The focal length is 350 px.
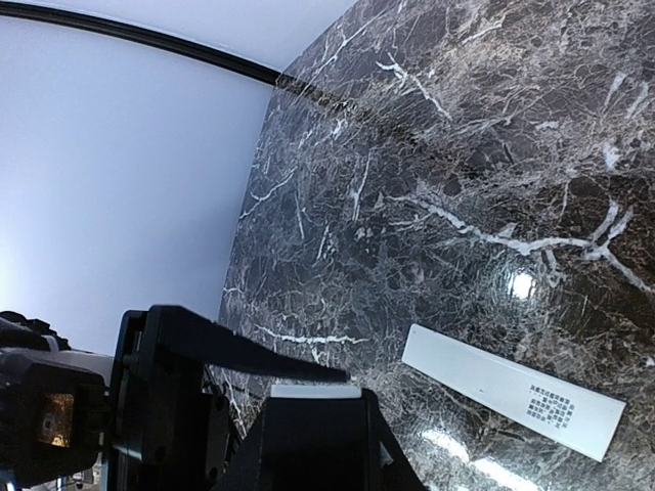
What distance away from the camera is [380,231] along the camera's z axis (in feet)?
0.97

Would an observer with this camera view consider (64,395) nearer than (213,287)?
Yes

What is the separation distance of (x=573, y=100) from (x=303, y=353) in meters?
0.34

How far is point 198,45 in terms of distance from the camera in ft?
2.35

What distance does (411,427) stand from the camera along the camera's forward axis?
0.21m

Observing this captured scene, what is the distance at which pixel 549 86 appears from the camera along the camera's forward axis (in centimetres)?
16.6

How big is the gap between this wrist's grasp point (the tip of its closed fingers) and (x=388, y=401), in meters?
0.17

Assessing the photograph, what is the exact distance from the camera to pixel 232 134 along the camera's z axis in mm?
780

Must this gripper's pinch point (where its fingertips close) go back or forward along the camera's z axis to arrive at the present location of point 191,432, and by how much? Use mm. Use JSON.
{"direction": "forward", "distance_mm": 47}

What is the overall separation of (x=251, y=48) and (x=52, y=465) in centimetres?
83.4

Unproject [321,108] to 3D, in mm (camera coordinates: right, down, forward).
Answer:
(6, -197, 477)

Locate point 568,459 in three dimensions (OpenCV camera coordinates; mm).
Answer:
(119, 101, 115)

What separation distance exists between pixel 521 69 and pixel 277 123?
54.1 centimetres

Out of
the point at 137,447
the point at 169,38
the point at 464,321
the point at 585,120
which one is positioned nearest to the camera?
the point at 137,447

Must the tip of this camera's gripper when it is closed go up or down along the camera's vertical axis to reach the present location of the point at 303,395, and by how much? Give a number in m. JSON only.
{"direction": "up", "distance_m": 0.021}

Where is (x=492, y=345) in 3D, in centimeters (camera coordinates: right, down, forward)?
(9.9, 5.6, 17.6)

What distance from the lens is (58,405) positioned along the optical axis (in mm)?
78

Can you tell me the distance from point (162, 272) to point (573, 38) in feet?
2.59

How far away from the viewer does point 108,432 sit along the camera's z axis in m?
0.11

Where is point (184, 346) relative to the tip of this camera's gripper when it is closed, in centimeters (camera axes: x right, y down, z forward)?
(-5.3, -1.3, 3.4)

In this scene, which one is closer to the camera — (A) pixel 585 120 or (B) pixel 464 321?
(A) pixel 585 120

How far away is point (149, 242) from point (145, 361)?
26.12 inches

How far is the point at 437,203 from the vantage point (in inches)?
9.52

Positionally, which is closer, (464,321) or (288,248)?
(464,321)

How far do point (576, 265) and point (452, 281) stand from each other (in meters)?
0.09

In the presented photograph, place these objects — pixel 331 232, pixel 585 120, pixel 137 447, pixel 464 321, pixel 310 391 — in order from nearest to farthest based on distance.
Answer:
pixel 310 391 → pixel 137 447 → pixel 585 120 → pixel 464 321 → pixel 331 232

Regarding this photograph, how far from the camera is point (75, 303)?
2.122ft
